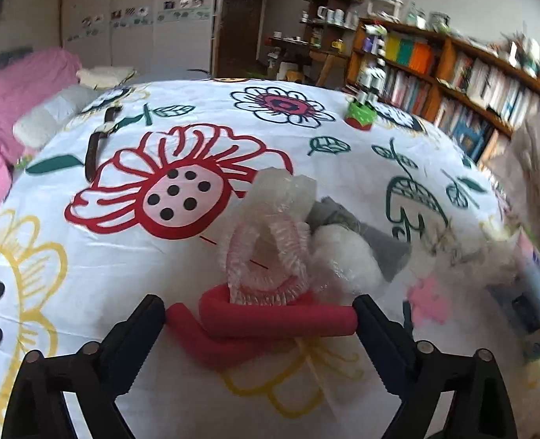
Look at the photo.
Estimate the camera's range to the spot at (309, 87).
421 mm.

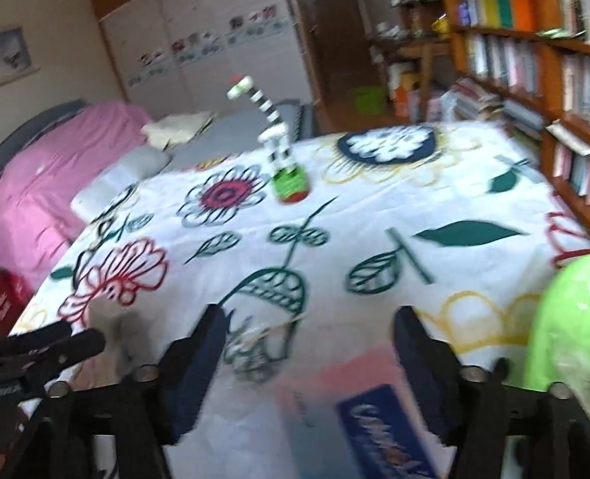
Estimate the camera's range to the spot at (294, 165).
383 mm.

